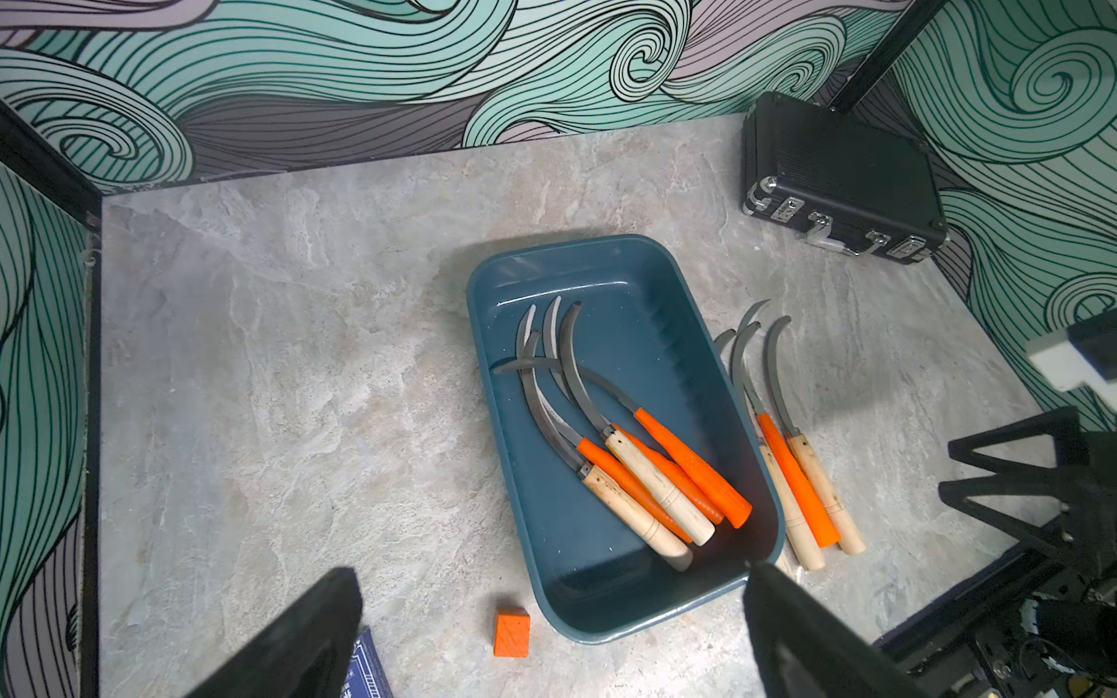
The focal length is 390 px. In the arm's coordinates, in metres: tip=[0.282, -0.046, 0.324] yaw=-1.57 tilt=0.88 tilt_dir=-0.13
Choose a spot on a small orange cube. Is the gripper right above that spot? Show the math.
Small orange cube: pixel (513, 621)
Where the gripper would land: (501, 542)
Gap right in the image: about 0.013 m
Gap up in the image: about -0.057 m
Image right, in the arm's axes = (cos(yaw), sin(yaw)) = (cos(-1.57), sin(-1.57)) = (0.001, -1.000)
Image up, in the arm's axes = (-sin(yaw), cos(yaw)) = (1.000, 0.001)
Move = gap right * image right + gap up * image up = 0.013 * (0.001, -1.000) + (-0.057) * (1.000, 0.001) = (-0.057, -0.013) m
New position = tip + move = (0.282, -0.046) + (-0.057, -0.013) = (0.225, -0.059) m
Length of the move = sqrt((-0.057)^2 + (-0.013)^2) = 0.058 m
Lined up (within 0.02 m)? 0.058 >= 0.02, so no
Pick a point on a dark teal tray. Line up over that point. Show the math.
Dark teal tray: pixel (607, 587)
Where the gripper would land: (501, 542)
Gap right in the image: about 0.104 m
Gap up in the image: about -0.038 m
Image right, in the arm's axes = (cos(yaw), sin(yaw)) = (cos(-1.57), sin(-1.57)) = (0.001, -1.000)
Image up, in the arm's axes = (-sin(yaw), cos(yaw)) = (1.000, 0.001)
Move = gap right * image right + gap up * image up = 0.104 * (0.001, -1.000) + (-0.038) * (1.000, 0.001) = (-0.038, -0.104) m
New position = tip + move = (0.282, -0.046) + (-0.038, -0.104) = (0.244, -0.150) m
Length of the move = sqrt((-0.038)^2 + (-0.104)^2) = 0.111 m
Lined up before the move (within 0.02 m)? 0.111 >= 0.02, so no
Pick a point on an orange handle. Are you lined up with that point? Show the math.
Orange handle: pixel (707, 478)
Where the gripper would land: (501, 542)
Gap right in the image: about 0.210 m
Gap up in the image: about 0.056 m
Image right, in the arm's axes = (cos(yaw), sin(yaw)) = (cos(-1.57), sin(-1.57)) = (0.001, -1.000)
Image up, in the arm's axes = (-sin(yaw), cos(yaw)) = (1.000, 0.001)
Move = gap right * image right + gap up * image up = 0.210 * (0.001, -1.000) + 0.056 * (1.000, 0.001) = (0.056, -0.210) m
New position = tip + move = (0.282, -0.046) + (0.056, -0.210) = (0.338, -0.256) m
Length of the move = sqrt(0.056^2 + (-0.210)^2) = 0.217 m
Lined up (within 0.02 m)? 0.217 >= 0.02, so no
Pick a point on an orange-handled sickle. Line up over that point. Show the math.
Orange-handled sickle: pixel (661, 461)
Where the gripper would land: (501, 542)
Gap right in the image: about 0.166 m
Gap up in the image: about 0.073 m
Image right, in the arm's axes = (cos(yaw), sin(yaw)) = (cos(-1.57), sin(-1.57)) = (0.001, -1.000)
Image up, in the arm's axes = (-sin(yaw), cos(yaw)) = (1.000, 0.001)
Move = gap right * image right + gap up * image up = 0.166 * (0.001, -1.000) + 0.073 * (1.000, 0.001) = (0.073, -0.166) m
New position = tip + move = (0.282, -0.046) + (0.073, -0.166) = (0.355, -0.212) m
Length of the move = sqrt(0.073^2 + (-0.166)^2) = 0.181 m
Lined up before the move (within 0.02 m)? 0.181 >= 0.02, so no
